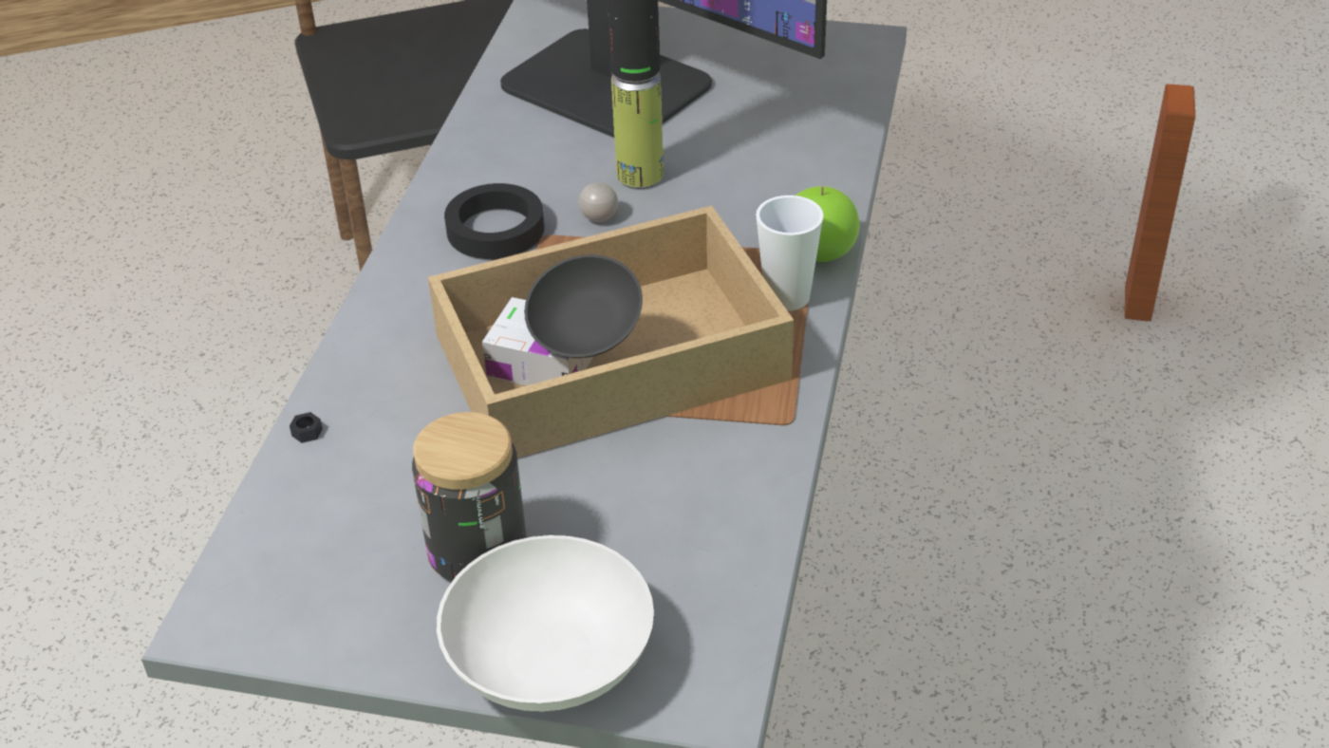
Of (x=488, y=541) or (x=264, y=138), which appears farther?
(x=264, y=138)

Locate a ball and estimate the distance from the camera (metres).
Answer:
(598,202), 1.781 metres

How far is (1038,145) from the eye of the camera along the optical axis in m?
3.486

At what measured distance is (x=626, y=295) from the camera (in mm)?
1583

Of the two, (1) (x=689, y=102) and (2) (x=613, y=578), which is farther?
(1) (x=689, y=102)

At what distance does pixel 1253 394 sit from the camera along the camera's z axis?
9.486ft

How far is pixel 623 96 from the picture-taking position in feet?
5.831

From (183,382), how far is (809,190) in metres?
1.639

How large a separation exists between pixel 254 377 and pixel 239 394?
49 millimetres

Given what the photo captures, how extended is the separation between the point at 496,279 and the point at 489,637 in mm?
414

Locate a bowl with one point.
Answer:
(545,622)

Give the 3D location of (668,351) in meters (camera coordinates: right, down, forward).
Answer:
(0.004, -0.021, 1.527)

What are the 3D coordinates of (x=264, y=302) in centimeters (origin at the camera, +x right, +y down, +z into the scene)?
(-76.1, -13.6, 315.6)

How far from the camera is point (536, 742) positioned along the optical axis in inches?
93.64

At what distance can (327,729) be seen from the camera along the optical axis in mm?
2406

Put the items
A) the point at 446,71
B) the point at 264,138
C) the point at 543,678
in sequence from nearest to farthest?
1. the point at 543,678
2. the point at 446,71
3. the point at 264,138

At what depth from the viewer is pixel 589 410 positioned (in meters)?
1.531

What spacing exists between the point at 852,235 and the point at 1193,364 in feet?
4.774

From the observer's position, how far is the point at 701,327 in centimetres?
166.5
